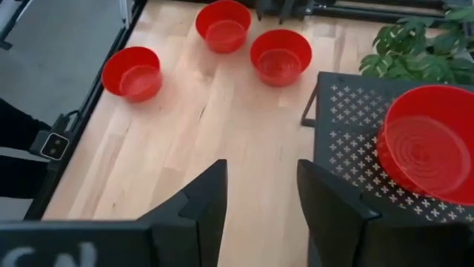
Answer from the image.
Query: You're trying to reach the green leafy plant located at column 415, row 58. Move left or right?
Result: My answer: right.
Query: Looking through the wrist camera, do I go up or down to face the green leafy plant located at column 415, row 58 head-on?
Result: Move the hand up.
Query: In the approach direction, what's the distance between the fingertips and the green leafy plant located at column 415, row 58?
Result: Approx. 31 cm.
